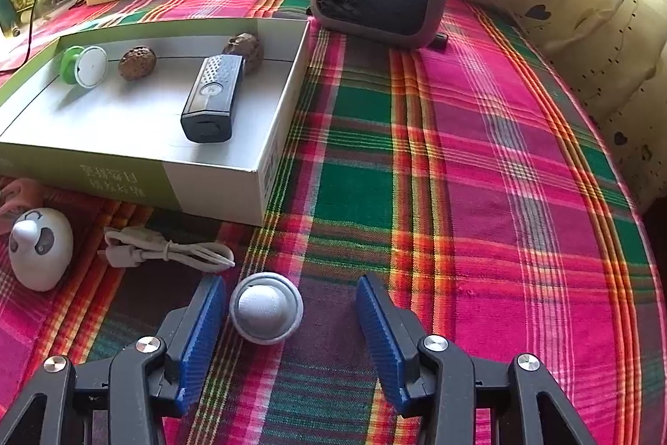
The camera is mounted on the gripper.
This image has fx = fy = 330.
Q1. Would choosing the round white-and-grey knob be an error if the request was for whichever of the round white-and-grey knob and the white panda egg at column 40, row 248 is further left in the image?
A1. yes

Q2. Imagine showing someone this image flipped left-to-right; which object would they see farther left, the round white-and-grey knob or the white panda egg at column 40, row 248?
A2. the round white-and-grey knob

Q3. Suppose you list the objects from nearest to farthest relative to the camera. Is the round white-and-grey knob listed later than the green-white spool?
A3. no

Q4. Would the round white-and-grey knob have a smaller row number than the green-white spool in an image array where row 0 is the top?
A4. no

